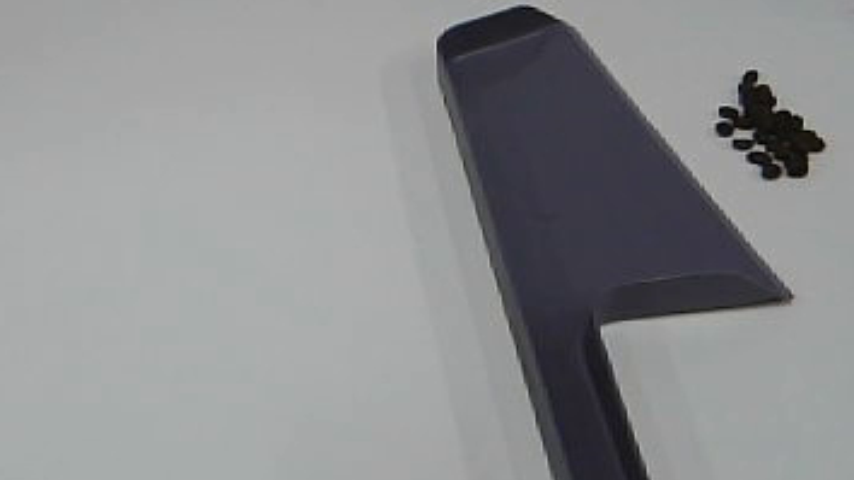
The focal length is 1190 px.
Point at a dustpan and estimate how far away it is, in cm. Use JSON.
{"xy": [585, 191], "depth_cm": 52.8}
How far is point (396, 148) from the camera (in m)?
0.55
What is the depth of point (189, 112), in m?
0.58
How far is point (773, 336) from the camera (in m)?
0.46
